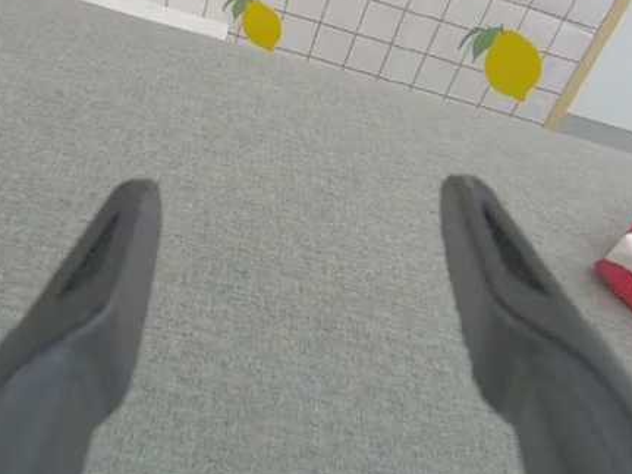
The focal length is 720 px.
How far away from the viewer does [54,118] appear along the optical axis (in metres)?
0.295

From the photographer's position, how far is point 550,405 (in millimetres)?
95

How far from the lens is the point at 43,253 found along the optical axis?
0.238 m

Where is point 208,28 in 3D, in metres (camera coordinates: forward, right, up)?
(0.917, -0.143, 0.273)

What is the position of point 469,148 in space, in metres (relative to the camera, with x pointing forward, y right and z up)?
(0.395, 0.081, 0.048)

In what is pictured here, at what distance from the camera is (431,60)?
95.4 cm

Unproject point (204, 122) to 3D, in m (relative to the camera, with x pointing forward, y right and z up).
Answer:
(0.328, -0.052, 0.053)

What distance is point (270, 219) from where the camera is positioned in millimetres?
289

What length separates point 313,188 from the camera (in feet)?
1.032

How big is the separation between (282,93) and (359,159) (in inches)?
2.40

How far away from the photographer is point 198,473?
0.201 metres

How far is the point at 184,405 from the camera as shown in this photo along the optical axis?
21.3 centimetres

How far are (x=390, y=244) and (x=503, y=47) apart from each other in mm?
722

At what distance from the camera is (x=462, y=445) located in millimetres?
235

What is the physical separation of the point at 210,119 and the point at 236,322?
0.124 meters

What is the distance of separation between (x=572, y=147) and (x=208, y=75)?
0.229 metres

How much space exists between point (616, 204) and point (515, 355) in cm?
32.6
